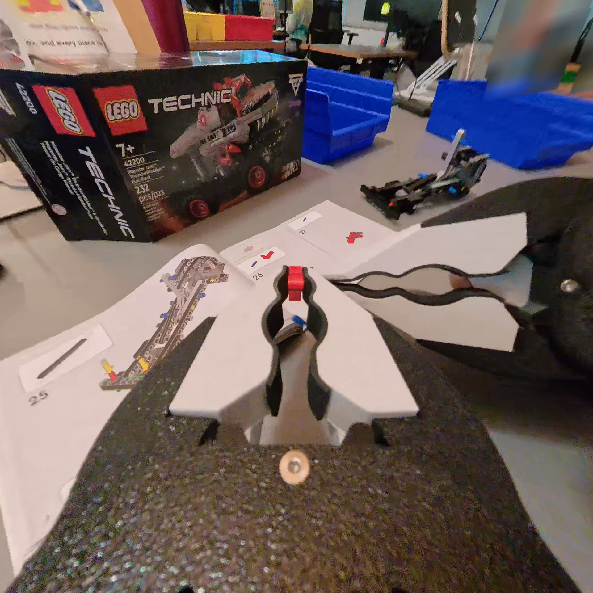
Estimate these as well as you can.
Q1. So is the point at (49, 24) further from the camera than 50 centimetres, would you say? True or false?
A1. False

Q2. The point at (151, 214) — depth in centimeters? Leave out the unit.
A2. 26

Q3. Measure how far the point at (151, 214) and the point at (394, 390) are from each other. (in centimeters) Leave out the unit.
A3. 28

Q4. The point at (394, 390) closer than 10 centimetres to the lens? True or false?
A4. True

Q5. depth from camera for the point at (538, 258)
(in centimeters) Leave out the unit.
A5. 11

